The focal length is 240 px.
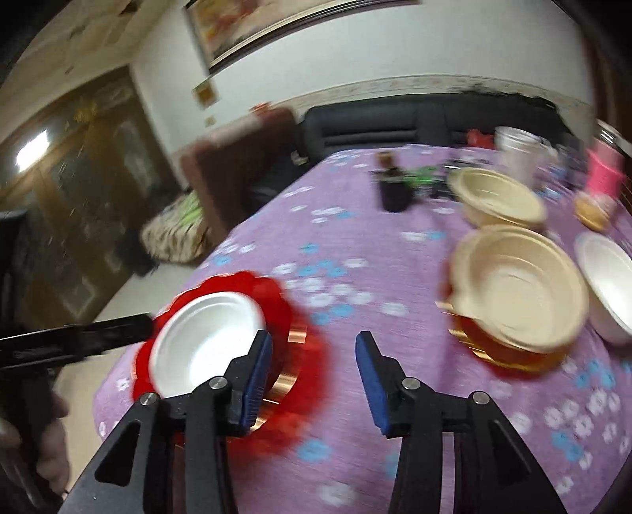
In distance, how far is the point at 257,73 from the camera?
4.777 feet

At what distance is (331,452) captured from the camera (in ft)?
0.491

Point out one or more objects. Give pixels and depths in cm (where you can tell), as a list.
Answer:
- cream bowl (521,285)
- gold-rimmed plate (509,356): 14.1 cm
- white bowl (608,280)

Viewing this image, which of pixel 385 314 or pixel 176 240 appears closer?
pixel 385 314

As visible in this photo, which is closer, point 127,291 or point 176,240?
point 176,240

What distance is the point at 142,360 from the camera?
199 millimetres

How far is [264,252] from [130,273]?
2.982 meters

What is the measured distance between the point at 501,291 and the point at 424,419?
0.736 feet

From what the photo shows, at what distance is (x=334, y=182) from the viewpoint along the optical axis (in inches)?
19.97

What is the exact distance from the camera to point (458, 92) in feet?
3.223

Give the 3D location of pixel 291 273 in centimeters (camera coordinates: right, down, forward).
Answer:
(-2.8, 0.1, 32.5)

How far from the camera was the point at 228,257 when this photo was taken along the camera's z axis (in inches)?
15.24

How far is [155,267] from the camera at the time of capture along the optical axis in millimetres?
2275

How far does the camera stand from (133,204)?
230.7cm

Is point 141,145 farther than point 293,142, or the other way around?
point 141,145

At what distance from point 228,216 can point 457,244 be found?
131.0cm

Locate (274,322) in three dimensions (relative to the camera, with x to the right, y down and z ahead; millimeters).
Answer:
(-33, 44, 207)

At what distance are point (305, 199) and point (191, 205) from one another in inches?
70.94
